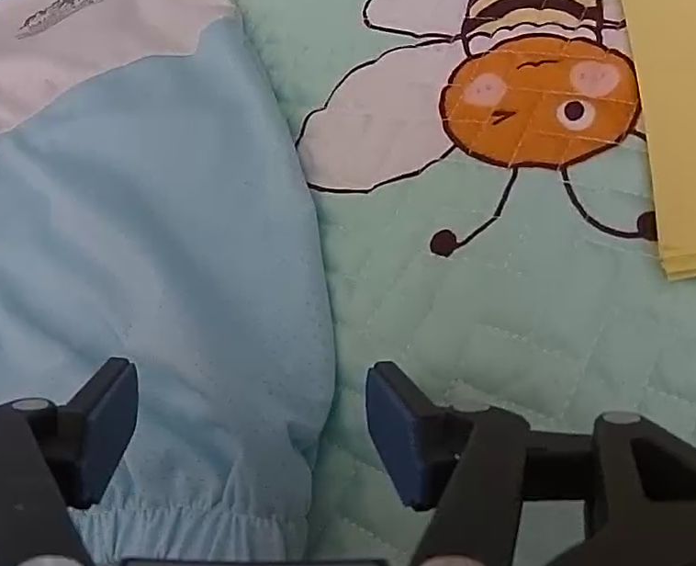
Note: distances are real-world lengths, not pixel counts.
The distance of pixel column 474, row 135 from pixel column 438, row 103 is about 2.3 cm.
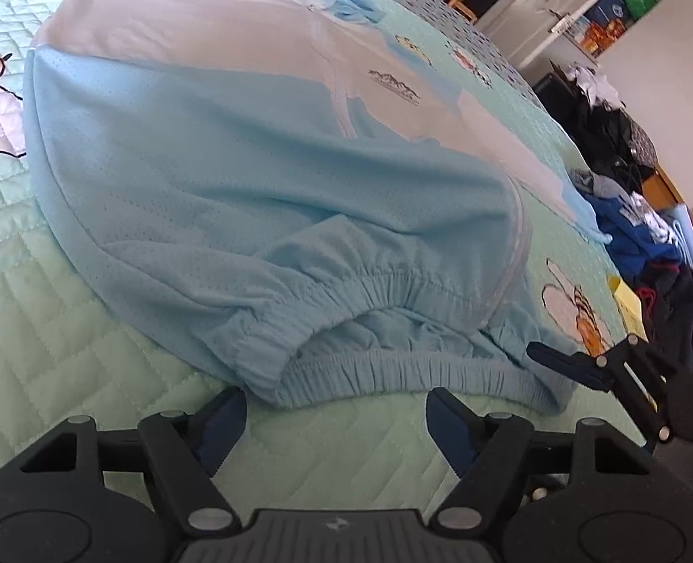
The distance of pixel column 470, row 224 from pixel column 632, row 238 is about 65.7 cm.
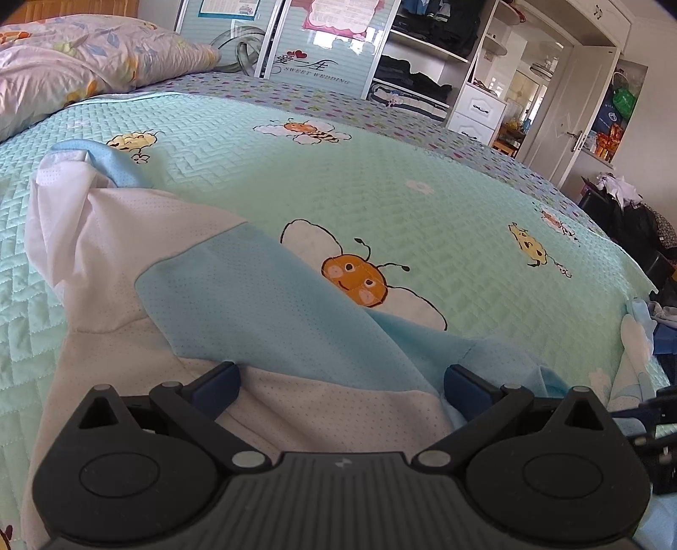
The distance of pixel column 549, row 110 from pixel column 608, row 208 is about 161.7 cm.
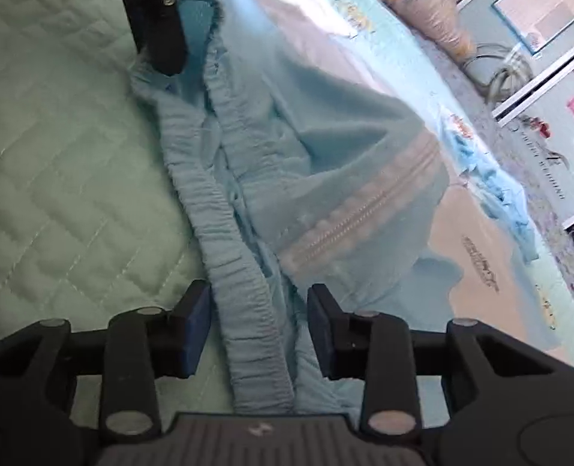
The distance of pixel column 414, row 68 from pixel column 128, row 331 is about 81.1 cm.
